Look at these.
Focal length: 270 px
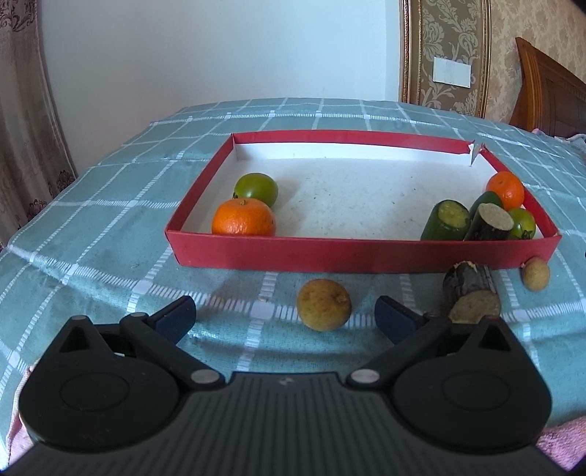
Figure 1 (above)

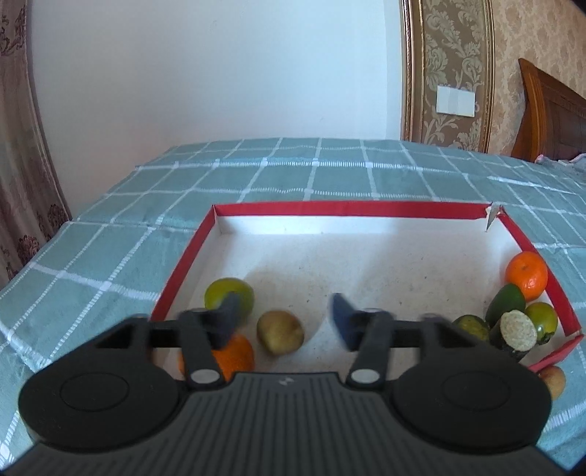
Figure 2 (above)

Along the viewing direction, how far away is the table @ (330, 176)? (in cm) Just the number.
41.2
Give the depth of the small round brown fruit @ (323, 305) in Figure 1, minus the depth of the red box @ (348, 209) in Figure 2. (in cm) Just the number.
-13.1
